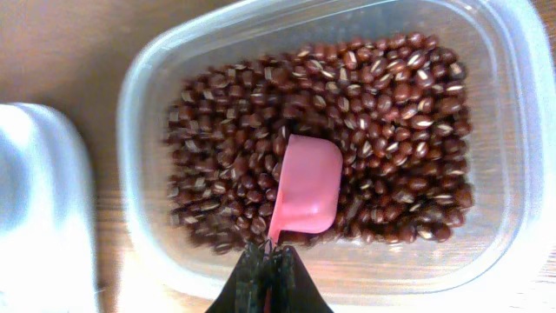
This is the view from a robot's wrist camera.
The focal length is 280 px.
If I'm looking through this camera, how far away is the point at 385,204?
12.6 centimeters
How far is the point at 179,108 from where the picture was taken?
14.3 centimeters
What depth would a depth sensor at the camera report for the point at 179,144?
14.4 centimeters
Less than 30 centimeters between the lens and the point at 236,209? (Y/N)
Y
